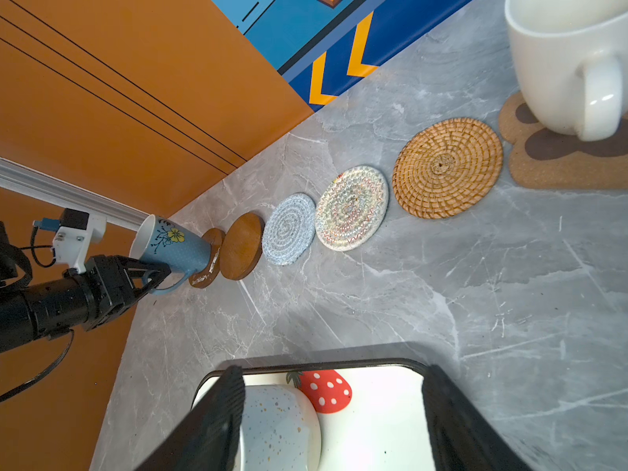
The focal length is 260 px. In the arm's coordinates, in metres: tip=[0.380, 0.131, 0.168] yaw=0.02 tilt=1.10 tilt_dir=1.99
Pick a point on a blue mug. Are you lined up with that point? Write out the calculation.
Blue mug: at (173, 244)
Going straight down, the gripper lands at: (456, 378)
Gap right in the image ≈ -0.375 m
Gap up in the image ≈ 0.183 m
Image right, in the arm's axes = (cos(yaw), sin(yaw)) = (cos(0.02), sin(0.02)) = (1.000, 0.020)
Image up, in the arm's axes = (-sin(yaw), cos(yaw)) = (-0.020, 1.000)
Move = gap right × image right + gap up × image up = -0.375 × (1.000, 0.020) + 0.183 × (-0.020, 1.000) = (-0.379, 0.175) m
New position = tip + move = (0.380, 0.131) + (-0.379, 0.175) = (0.001, 0.306) m
Length of the move = √((-0.379)² + 0.175²) = 0.417 m
Lined up (within 0.02 m)? 0.417 ≥ 0.02, so no
